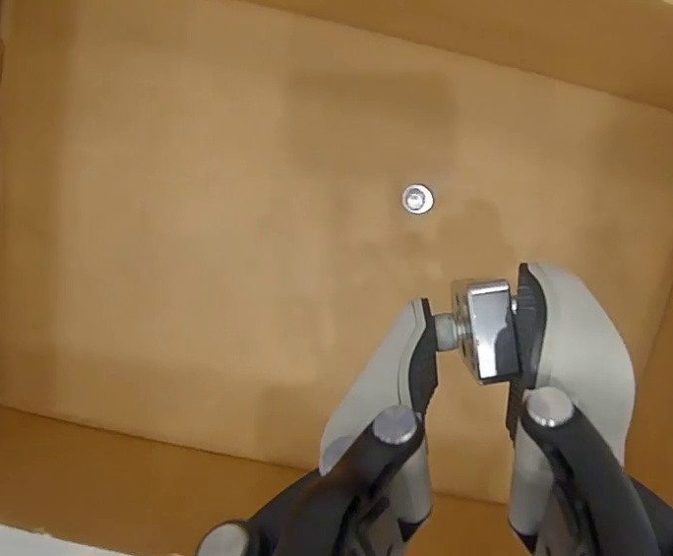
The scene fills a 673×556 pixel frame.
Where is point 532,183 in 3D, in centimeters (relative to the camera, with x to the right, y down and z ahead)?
(8.5, -4.1, 19.0)

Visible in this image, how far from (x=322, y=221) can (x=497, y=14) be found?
104 millimetres

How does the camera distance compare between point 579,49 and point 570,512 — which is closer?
point 570,512

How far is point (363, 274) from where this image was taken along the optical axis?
211 mm

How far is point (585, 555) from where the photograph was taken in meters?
0.059

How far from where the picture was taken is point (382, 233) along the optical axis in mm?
207

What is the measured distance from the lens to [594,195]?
185 mm

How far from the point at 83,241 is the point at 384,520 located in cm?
19.8

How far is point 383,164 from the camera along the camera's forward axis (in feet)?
0.662

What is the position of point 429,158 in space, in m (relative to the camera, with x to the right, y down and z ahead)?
(0.041, -0.050, 0.197)

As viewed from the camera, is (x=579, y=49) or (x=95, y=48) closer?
(x=579, y=49)

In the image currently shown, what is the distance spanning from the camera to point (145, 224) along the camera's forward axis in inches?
8.87

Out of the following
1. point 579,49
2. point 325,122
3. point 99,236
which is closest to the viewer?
point 579,49

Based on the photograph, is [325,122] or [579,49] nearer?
[579,49]

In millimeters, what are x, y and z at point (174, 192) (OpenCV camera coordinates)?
(-65, -36, 220)

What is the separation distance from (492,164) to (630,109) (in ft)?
0.204

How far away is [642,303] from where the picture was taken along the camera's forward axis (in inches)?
7.40

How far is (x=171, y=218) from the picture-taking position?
0.731ft

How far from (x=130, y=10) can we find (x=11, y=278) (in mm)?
126

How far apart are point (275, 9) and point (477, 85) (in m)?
0.086

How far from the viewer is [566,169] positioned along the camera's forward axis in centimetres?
18.6

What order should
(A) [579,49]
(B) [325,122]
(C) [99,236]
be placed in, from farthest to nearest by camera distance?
1. (C) [99,236]
2. (B) [325,122]
3. (A) [579,49]

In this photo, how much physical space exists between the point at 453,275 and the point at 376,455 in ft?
0.437
